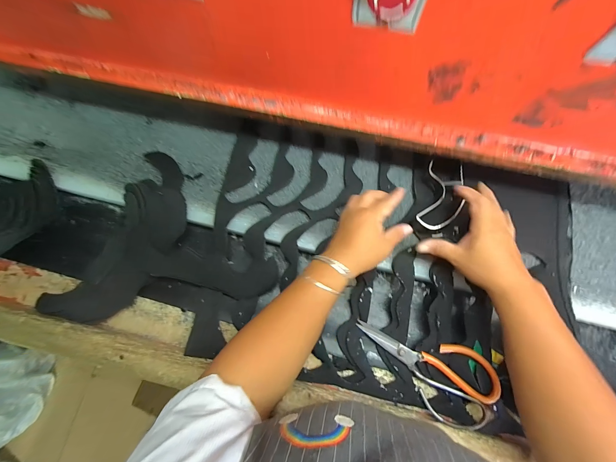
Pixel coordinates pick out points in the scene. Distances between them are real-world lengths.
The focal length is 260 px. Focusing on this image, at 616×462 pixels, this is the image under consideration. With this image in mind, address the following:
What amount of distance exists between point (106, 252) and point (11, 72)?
0.39 m

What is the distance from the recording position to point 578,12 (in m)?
0.21

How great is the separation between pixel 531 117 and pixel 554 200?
19.2cm

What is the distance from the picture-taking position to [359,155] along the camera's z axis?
0.45m

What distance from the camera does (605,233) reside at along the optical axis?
0.41 metres

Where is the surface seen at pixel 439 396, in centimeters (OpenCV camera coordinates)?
(19.1, 24.0, 37.8)

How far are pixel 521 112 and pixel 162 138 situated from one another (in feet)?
1.79

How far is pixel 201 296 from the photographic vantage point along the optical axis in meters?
0.42

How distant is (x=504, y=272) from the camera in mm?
313

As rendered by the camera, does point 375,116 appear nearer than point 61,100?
Yes

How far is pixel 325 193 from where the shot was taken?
439 millimetres

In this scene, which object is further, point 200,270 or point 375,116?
point 200,270

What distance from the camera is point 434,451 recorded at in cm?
21.0

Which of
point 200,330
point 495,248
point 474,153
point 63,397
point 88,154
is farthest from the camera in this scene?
point 63,397

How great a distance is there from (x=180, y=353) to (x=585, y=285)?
2.024 ft

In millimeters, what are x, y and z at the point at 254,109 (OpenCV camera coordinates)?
(-79, -180, 384)

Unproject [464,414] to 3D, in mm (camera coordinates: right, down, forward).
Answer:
(216, 253, 359)

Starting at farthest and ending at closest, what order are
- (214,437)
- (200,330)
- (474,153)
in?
(200,330) → (474,153) → (214,437)

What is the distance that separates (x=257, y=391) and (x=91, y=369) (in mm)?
1377

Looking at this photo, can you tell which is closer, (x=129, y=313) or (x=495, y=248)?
(x=495, y=248)

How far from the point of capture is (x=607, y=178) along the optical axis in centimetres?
34.4

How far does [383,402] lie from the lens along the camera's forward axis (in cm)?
38.1

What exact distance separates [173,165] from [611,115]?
0.60m
